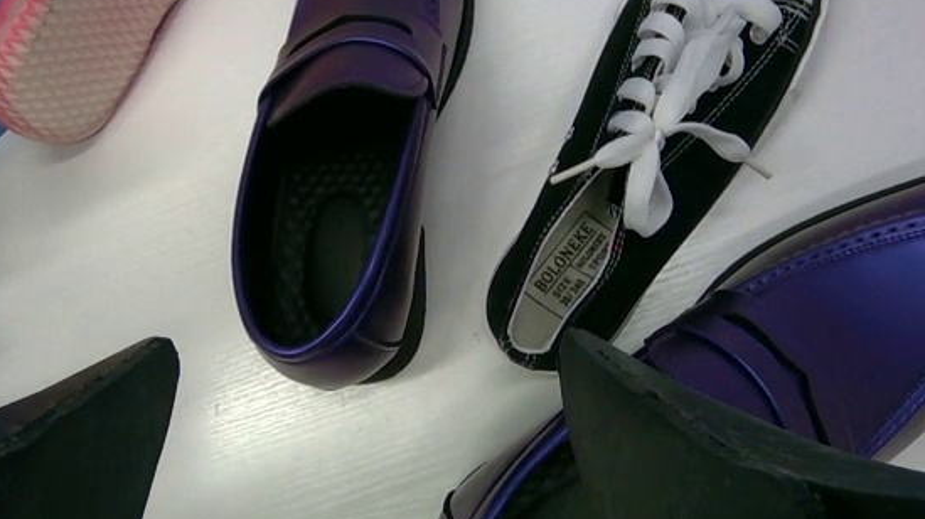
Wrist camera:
[request] In the photo, is the dark purple loafer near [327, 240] further right or further left than the black-white sneaker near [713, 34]?
[reply] Left
[request] Image-space vertical direction needed to move the black-white sneaker onto the dark purple loafer: up or down?
[reply] Down
